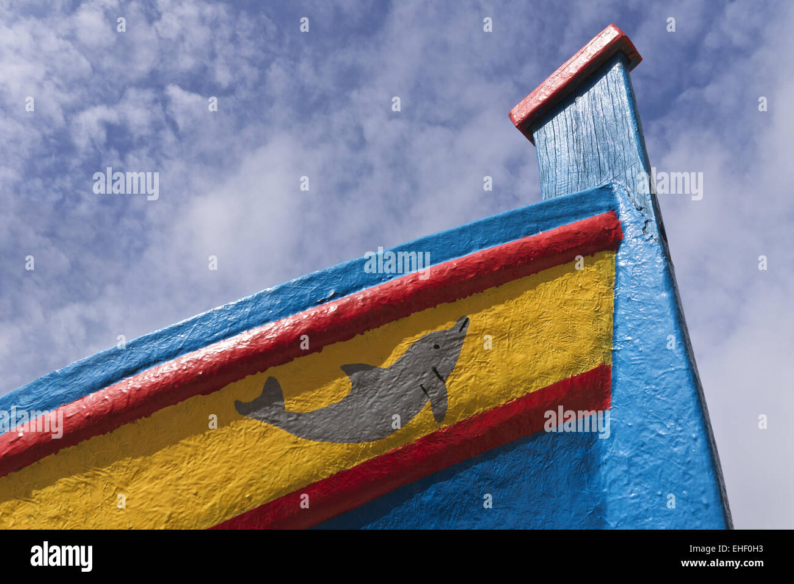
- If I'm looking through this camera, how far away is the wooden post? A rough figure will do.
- 81 centimetres
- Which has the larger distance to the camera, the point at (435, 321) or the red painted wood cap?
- the red painted wood cap
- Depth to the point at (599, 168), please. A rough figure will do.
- 78 centimetres
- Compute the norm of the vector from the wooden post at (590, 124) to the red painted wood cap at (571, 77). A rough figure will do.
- 8 centimetres
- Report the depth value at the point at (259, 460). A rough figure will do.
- 58 centimetres
